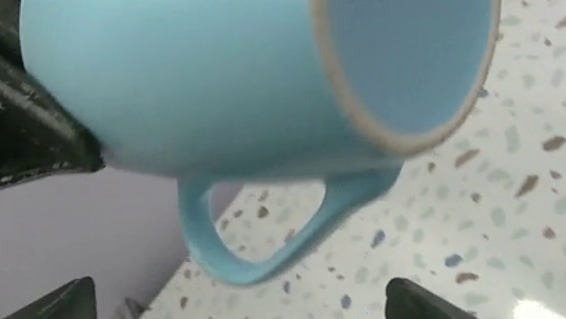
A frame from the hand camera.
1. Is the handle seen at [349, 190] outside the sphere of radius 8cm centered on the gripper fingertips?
No
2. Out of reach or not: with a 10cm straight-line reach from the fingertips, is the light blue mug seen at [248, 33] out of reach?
No
